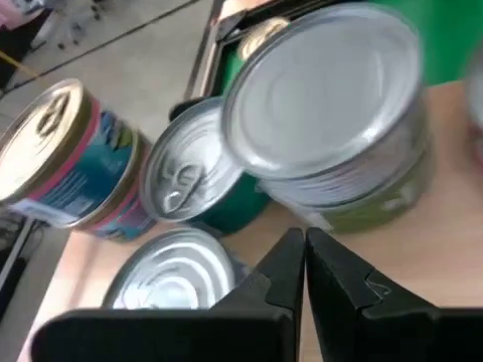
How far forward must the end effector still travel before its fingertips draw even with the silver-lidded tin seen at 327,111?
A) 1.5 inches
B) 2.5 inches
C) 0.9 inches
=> C) 0.9 inches
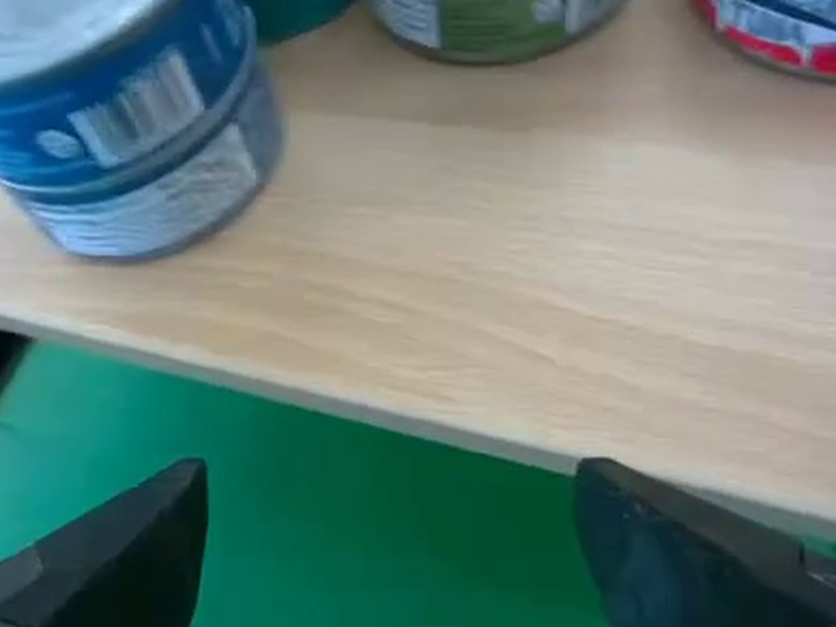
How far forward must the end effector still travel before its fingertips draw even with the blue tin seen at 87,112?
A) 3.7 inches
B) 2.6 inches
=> B) 2.6 inches
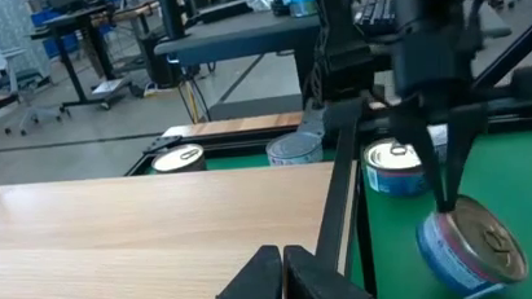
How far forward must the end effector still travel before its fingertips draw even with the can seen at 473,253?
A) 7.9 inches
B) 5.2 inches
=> A) 7.9 inches
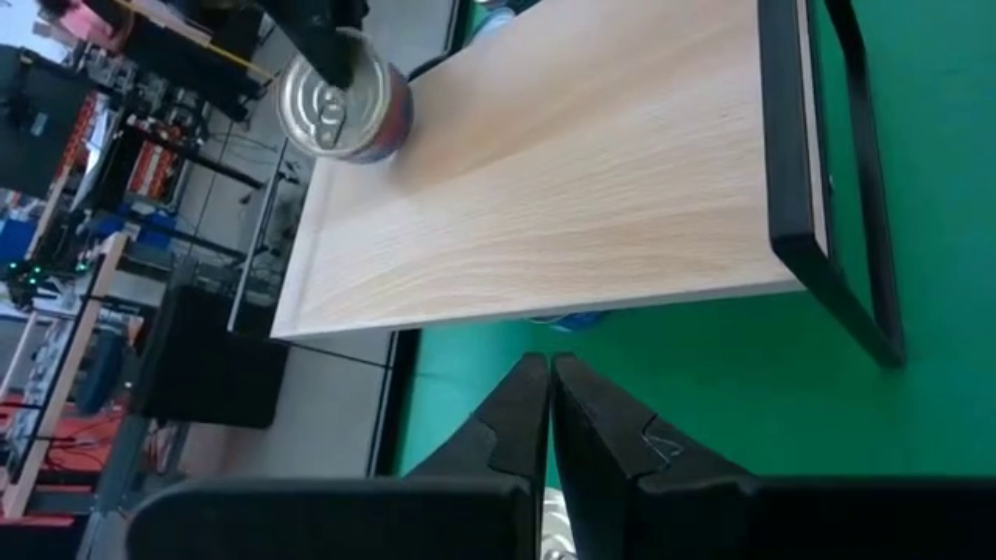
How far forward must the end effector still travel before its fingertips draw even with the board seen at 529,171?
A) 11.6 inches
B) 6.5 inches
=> B) 6.5 inches
